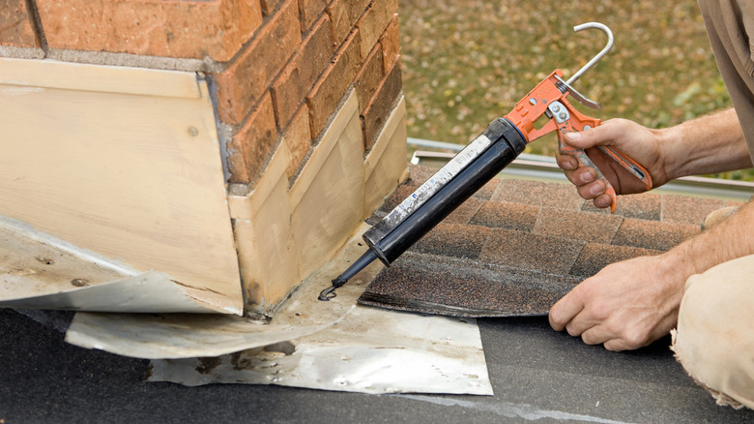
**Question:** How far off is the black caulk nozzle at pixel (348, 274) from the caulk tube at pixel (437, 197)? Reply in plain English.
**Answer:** From the caulk tube at pixel (437, 197) to the black caulk nozzle at pixel (348, 274) it is 113 millimetres.

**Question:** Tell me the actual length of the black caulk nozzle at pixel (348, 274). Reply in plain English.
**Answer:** Measured along its longest side, the black caulk nozzle at pixel (348, 274) is about 70 millimetres.

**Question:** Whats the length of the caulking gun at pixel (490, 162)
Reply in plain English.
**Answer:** The actual length of the caulking gun at pixel (490, 162) is close to 369 millimetres.

